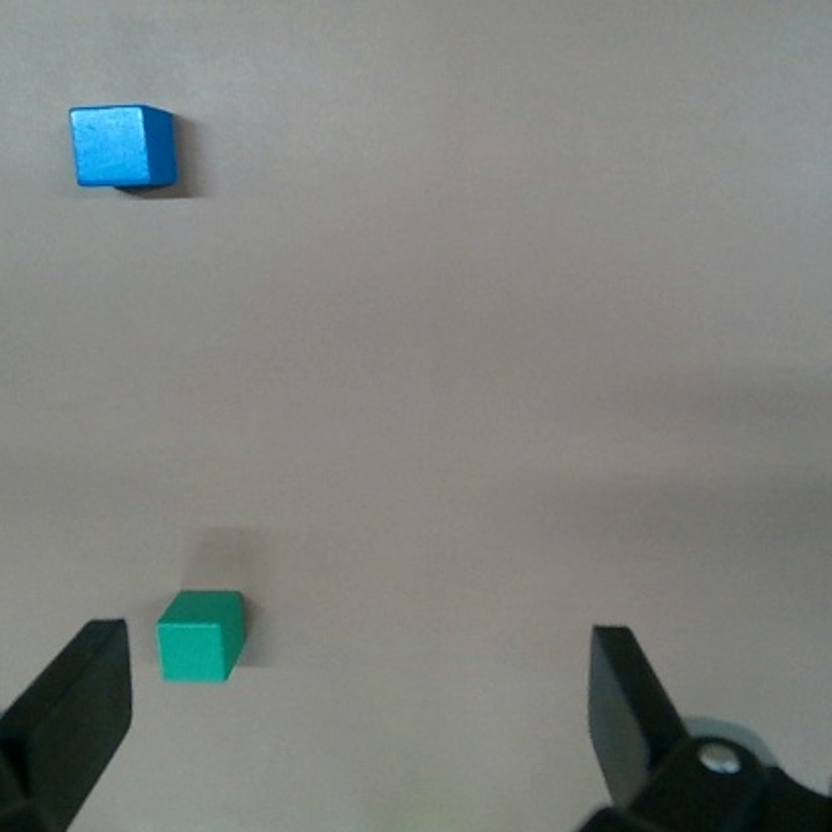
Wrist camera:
Does the small green cube at (x=201, y=628) come in narrower than 10 centimeters?
Answer: yes
With an aperture of 10 centimeters, is the gripper too narrow for the blue block at (x=124, y=144)?
Answer: no
The spot occupied by the blue block at (x=124, y=144) is where the small green cube at (x=201, y=628) needs to end up; what move in the camera's left/right, up/down and forward/back directions gets it there? In centimeters, please. Positive means left and down and forward.
Answer: [+3.3, -33.1, -5.9]
